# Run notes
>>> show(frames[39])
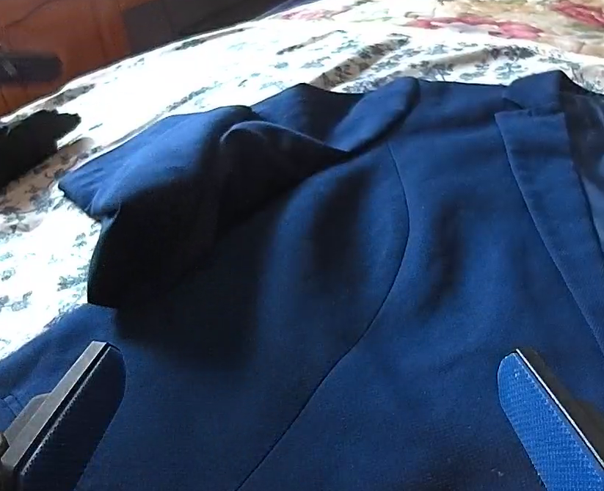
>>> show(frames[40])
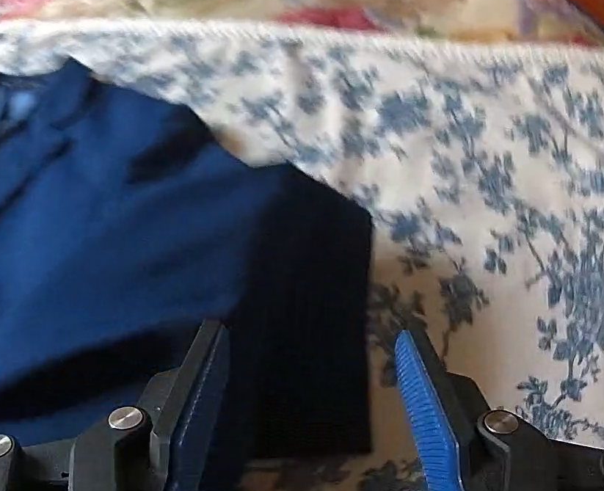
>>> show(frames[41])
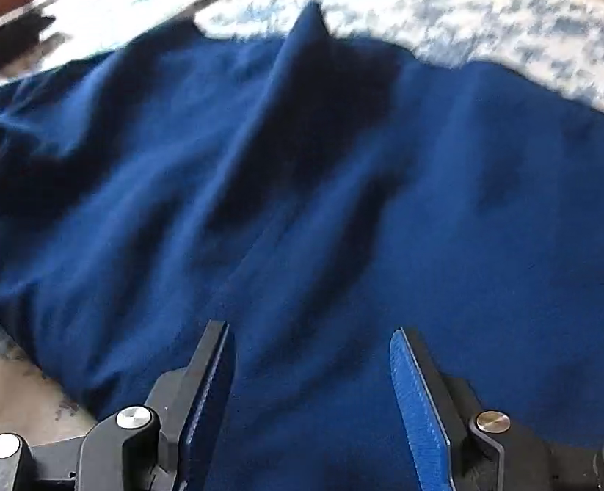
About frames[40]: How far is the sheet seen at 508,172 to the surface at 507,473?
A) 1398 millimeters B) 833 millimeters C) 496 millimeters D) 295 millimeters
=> D
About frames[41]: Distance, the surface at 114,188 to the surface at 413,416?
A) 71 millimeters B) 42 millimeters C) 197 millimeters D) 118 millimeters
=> C
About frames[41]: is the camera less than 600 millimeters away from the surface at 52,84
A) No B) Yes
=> B
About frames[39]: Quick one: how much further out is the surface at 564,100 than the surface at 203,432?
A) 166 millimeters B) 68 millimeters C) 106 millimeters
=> A
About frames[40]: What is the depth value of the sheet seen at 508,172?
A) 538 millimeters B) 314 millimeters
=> B
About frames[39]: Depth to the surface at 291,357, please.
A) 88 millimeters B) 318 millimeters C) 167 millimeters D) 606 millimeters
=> C
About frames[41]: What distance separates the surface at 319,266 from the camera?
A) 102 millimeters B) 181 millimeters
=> B
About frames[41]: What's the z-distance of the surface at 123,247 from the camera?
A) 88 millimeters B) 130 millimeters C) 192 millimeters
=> C
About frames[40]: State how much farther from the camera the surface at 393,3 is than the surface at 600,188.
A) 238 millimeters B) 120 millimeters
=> A
